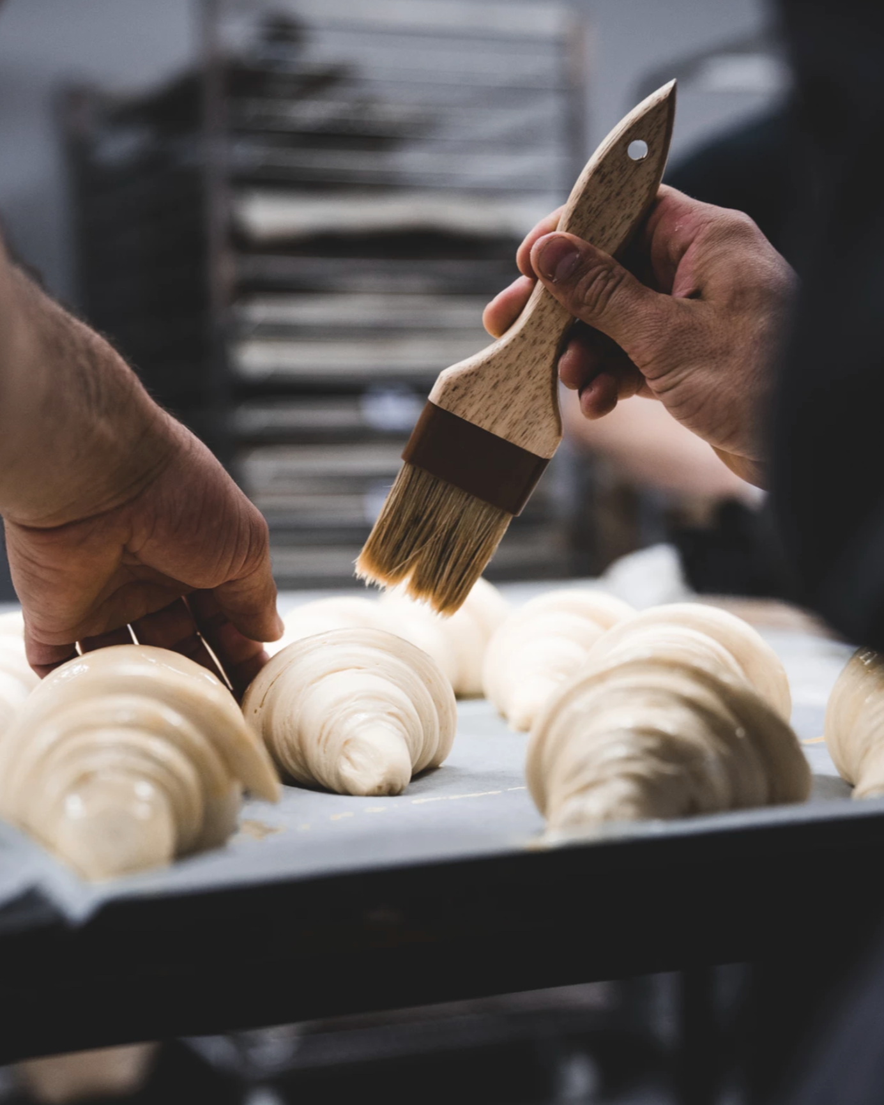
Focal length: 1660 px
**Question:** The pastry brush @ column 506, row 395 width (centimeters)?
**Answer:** Maybe 4.6 centimeters.

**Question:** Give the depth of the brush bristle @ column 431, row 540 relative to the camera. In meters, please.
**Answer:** About 0.616 meters.

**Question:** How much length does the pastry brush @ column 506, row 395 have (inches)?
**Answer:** That's around 8.2 inches.

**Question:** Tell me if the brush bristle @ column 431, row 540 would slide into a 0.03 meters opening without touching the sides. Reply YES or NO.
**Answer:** NO

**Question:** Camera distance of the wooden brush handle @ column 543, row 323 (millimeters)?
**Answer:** Looks like 610 millimeters.

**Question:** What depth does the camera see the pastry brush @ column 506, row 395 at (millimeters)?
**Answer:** It's about 605 millimeters away.

